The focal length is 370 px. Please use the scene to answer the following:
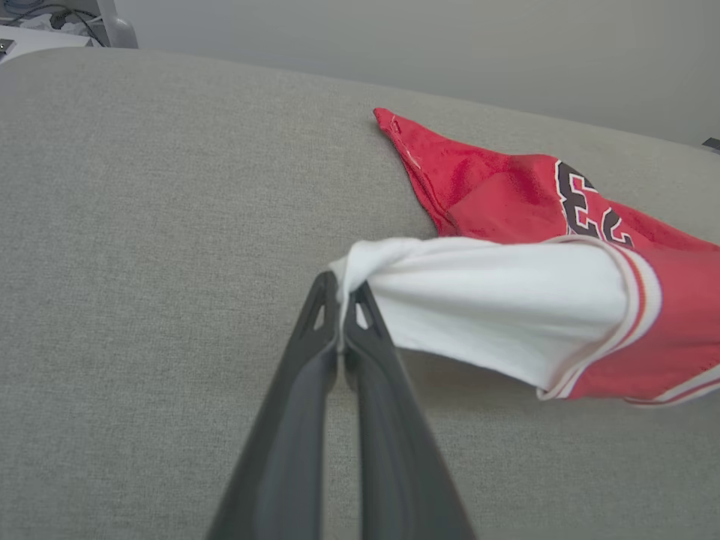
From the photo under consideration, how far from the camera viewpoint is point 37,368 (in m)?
0.213

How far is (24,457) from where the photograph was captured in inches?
7.66

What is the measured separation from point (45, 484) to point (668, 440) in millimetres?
446

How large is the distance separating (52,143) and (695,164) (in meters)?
0.791

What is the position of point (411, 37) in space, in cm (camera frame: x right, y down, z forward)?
(8.3, -38.1, 58.9)

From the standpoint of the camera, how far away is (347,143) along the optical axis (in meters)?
0.363

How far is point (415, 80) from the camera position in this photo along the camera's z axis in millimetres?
655

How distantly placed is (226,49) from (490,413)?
26.52 inches

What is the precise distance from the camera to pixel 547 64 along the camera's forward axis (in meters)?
0.629

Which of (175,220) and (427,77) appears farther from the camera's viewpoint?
(427,77)

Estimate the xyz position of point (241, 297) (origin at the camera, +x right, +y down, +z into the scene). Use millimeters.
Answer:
(-88, 20, 264)

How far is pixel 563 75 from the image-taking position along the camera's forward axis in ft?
2.110

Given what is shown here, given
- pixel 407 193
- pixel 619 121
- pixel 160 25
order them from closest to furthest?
pixel 407 193 < pixel 160 25 < pixel 619 121

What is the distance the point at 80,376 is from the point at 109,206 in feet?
0.432

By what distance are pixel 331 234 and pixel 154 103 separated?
223 millimetres

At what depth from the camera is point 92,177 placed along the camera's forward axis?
27.9 centimetres

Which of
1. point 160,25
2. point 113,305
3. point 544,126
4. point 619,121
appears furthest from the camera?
point 619,121

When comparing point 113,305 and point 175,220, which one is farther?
point 175,220

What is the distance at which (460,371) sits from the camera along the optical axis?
0.932ft

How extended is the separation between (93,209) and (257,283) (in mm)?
145

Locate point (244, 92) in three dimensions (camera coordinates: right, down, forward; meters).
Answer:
(-0.122, -0.188, 0.369)

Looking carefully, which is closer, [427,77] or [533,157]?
[533,157]

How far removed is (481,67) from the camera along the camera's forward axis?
24.90 inches
